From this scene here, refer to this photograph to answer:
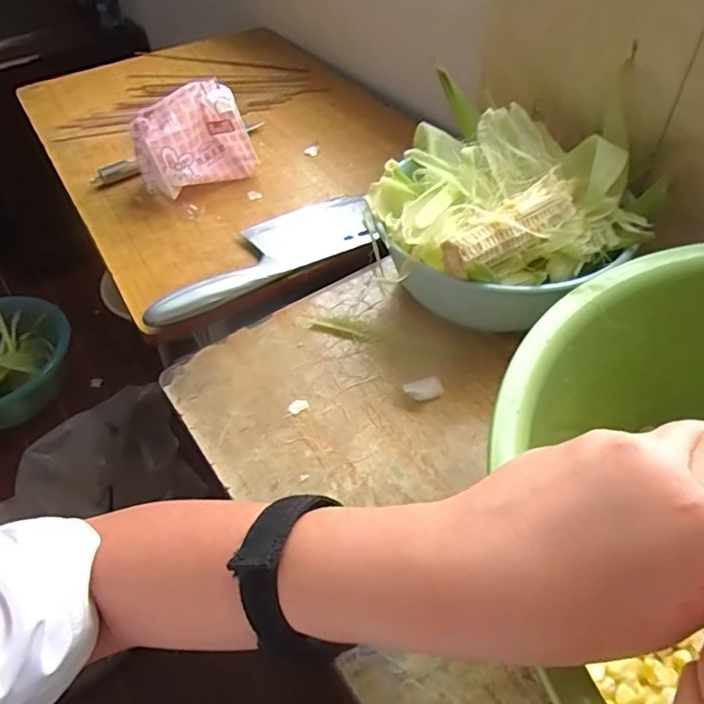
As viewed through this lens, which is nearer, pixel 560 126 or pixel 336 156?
pixel 560 126

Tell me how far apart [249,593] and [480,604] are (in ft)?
0.292

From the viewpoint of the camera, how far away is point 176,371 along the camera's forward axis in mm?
419

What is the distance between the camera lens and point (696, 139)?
1.253 ft

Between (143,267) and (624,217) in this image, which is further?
(143,267)

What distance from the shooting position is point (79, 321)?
120.5 cm

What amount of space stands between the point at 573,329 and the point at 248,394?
0.229 meters

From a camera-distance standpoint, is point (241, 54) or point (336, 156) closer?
point (336, 156)

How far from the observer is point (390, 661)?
29.4 centimetres

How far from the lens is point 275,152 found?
592 mm

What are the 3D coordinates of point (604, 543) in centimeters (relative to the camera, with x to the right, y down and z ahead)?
(7.2, 5.5, 15.8)

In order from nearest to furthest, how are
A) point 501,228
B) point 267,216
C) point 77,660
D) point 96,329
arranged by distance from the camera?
1. point 77,660
2. point 501,228
3. point 267,216
4. point 96,329

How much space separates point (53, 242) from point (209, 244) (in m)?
0.858

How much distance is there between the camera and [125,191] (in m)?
0.538

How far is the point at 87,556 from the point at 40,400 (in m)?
0.952

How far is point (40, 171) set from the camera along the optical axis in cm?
106.1

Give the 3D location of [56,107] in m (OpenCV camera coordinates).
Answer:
(-0.327, -0.271, 0.614)

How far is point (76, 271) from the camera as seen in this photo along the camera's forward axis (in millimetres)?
1221

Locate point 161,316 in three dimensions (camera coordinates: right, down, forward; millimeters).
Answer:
(-144, -27, 421)

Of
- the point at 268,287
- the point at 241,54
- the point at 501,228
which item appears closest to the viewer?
the point at 501,228

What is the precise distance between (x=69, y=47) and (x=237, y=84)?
0.436 meters

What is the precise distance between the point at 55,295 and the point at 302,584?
1193 millimetres

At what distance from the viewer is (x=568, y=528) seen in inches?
6.48
